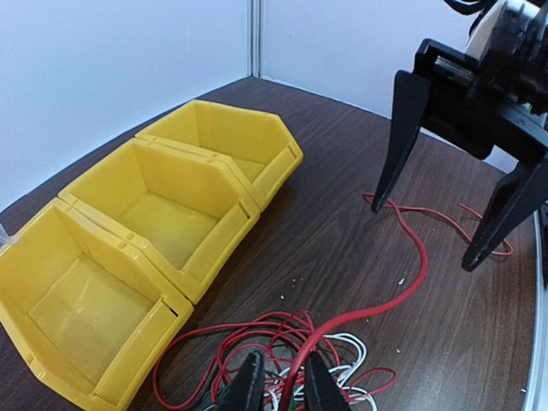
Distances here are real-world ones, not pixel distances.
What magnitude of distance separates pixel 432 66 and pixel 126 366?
278 mm

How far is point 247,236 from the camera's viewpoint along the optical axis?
0.31 metres

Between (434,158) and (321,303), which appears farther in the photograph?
(434,158)

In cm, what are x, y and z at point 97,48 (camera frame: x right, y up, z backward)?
(-32.0, 28.8, -37.4)

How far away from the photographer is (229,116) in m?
0.37

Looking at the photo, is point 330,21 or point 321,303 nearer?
point 321,303

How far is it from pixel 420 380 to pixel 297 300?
5.40 inches

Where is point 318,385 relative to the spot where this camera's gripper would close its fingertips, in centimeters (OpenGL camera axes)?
(0.9, 0.6, 2.4)

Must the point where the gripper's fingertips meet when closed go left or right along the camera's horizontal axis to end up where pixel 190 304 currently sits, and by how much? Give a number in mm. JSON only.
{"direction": "left", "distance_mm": 74}

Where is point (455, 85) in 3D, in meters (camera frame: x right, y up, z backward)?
(0.097, 0.072, -0.130)

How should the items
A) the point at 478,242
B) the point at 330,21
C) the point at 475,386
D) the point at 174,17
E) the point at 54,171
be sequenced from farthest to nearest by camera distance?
1. the point at 330,21
2. the point at 174,17
3. the point at 54,171
4. the point at 475,386
5. the point at 478,242

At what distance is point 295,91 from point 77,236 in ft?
1.77

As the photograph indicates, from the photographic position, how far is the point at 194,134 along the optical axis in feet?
1.35

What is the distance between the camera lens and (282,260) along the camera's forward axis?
11.51 inches

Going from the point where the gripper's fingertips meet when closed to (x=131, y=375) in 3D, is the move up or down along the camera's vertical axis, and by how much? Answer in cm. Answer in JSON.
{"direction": "down", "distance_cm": 6.4}

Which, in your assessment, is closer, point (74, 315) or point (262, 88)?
point (74, 315)

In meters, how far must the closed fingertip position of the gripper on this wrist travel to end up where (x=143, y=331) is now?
0.14

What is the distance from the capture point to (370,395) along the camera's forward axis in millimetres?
197

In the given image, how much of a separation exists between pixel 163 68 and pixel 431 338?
0.63 meters

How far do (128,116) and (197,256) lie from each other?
417 mm

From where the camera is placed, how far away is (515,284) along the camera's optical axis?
26.8 centimetres

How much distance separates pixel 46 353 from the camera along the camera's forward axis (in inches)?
6.31

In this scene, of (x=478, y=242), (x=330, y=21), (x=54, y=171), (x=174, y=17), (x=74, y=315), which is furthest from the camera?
(x=330, y=21)

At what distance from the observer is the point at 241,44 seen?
2.133 ft

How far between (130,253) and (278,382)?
0.498 feet

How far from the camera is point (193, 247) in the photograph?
0.972ft

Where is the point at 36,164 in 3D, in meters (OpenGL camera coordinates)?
(-0.424, 0.086, -0.371)
